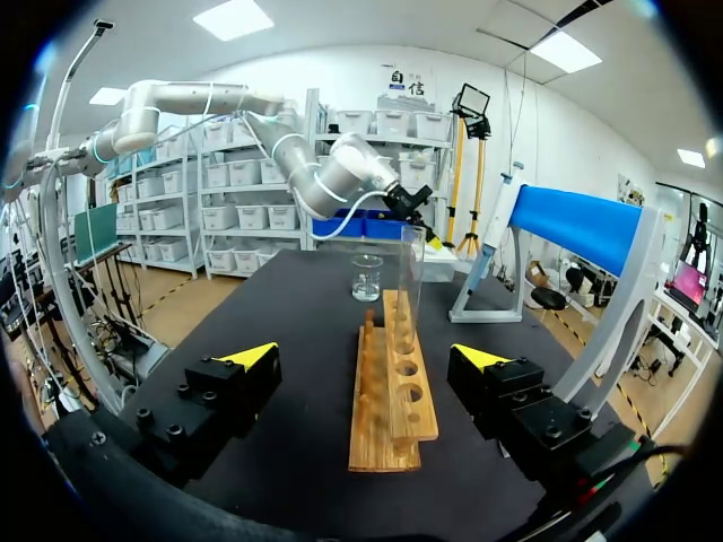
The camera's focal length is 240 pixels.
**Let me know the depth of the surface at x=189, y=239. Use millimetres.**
About 2062 millimetres.

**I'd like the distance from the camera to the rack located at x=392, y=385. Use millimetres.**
About 183 millimetres.

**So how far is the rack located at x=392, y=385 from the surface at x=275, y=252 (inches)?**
About 83.2 inches.

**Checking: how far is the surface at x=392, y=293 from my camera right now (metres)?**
About 0.347 metres.

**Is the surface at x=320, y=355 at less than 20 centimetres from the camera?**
No.

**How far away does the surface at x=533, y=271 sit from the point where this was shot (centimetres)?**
About 192.2 centimetres.

